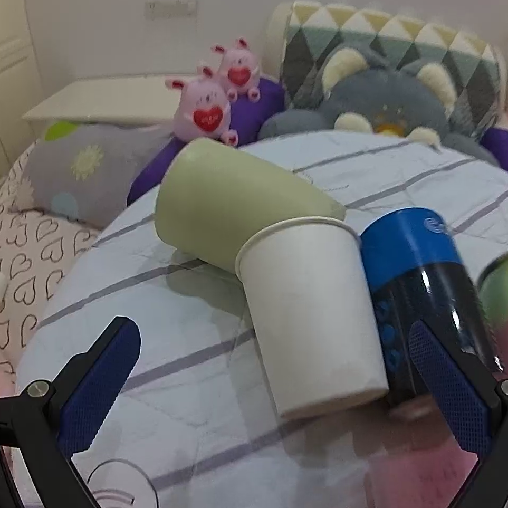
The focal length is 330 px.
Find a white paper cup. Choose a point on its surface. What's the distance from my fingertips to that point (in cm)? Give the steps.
Where the fingertips would meet: at (271, 310), depth ≈ 13.1 cm
White paper cup: at (301, 272), depth ≈ 14.7 cm
Forward = object depth - fingertip depth = 14.7 - 13.1 = 1.6 cm
Right of the fingertips ≈ 1.4 cm
Down from the fingertips ≈ -1.3 cm
Distance = √(forward² + right² + down²) = √(1.6² + 1.4² + (-1.3)²) = 2.5 cm
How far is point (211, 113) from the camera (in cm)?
55.9
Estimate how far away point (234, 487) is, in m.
0.118
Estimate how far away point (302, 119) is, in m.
0.745
